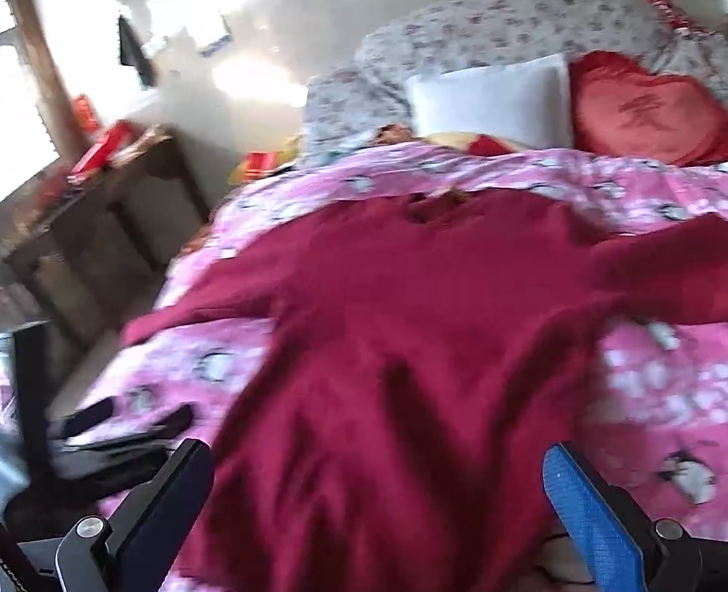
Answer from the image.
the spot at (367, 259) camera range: 455 millimetres
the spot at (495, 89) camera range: 805 millimetres
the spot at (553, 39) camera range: 759 millimetres
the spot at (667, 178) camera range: 437 millimetres
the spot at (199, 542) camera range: 274 millimetres
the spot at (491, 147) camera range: 768 millimetres
